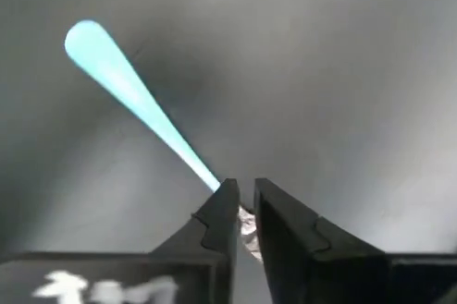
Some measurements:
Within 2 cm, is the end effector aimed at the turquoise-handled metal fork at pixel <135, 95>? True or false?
false
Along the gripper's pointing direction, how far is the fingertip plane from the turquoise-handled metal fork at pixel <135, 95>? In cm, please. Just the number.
5.0
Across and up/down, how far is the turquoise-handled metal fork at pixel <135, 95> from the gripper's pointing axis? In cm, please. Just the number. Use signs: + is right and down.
(-5.1, -2.3)
